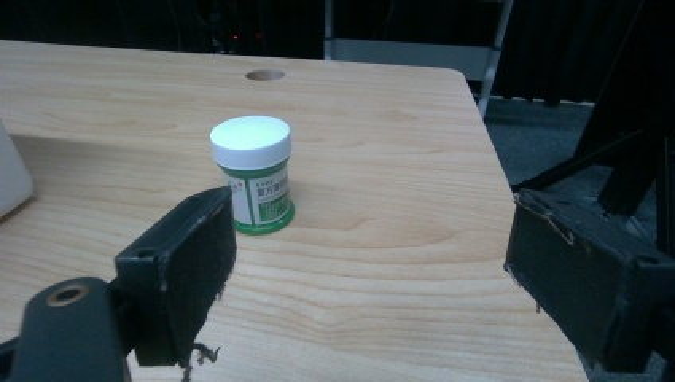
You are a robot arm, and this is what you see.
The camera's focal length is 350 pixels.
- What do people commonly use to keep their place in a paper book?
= A bookmark
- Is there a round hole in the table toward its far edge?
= Yes, there is a round hole near the far edge of the table.
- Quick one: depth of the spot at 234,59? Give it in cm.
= 49.4
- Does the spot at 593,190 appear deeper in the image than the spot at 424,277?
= Yes
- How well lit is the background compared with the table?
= The background is much darker than the table.
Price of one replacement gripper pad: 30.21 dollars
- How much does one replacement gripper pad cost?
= 30.21 dollars
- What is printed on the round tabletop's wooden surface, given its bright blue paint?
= The tabletop isn't blue; it's light wood-grain.
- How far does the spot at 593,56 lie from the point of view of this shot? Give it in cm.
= 178.0
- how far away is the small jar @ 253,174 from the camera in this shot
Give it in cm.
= 17.2
